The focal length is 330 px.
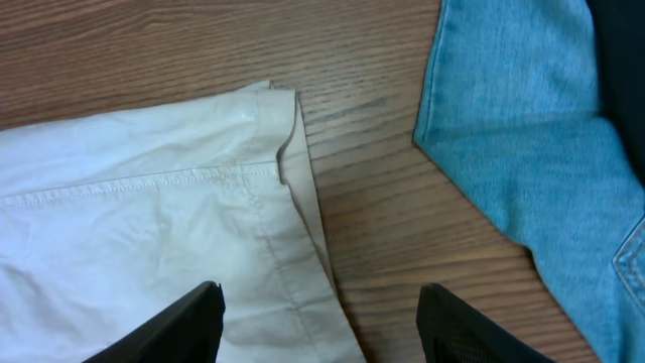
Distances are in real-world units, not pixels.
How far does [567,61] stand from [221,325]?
249mm

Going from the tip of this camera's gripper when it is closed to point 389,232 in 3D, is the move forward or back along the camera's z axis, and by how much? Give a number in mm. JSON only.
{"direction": "forward", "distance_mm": 136}

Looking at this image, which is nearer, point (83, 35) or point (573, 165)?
point (573, 165)

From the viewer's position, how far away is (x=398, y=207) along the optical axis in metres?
0.230

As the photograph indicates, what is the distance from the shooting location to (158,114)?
23.0cm

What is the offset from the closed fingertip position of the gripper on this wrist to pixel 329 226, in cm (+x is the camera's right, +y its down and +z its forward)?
(0.7, -0.2, 13.7)

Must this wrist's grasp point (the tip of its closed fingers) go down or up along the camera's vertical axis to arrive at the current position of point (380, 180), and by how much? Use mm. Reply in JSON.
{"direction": "up", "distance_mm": 34}

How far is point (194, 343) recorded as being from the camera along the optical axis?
3.01 inches

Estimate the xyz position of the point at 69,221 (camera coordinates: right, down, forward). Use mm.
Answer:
(-181, 30, 234)

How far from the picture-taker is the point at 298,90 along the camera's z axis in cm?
22.9

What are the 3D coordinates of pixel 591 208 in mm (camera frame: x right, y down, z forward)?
(176, 18, 210)

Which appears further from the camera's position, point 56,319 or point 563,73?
point 56,319

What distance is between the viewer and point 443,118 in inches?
8.78

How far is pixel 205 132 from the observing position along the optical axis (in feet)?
0.756

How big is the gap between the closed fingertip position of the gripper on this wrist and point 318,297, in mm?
147

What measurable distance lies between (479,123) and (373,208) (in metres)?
0.092

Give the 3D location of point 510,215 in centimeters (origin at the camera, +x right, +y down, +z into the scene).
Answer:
(12.6, 2.3, 21.5)

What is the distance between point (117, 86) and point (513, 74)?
0.900 ft

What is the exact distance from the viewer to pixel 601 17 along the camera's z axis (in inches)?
7.72

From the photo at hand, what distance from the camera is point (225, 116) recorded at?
0.230m

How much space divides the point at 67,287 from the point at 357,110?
245 millimetres

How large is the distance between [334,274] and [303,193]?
6.2cm

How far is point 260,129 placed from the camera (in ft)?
0.754

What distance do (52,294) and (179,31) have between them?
0.692 feet
